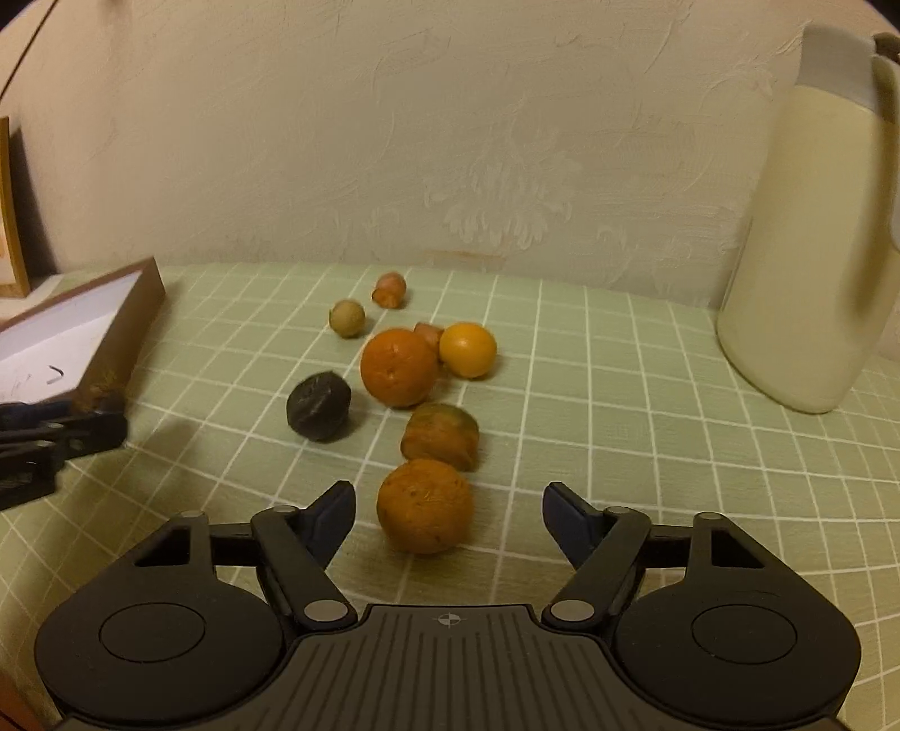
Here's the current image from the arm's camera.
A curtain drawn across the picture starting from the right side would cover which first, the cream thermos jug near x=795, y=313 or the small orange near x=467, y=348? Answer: the cream thermos jug
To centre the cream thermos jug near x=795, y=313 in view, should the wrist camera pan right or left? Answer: right
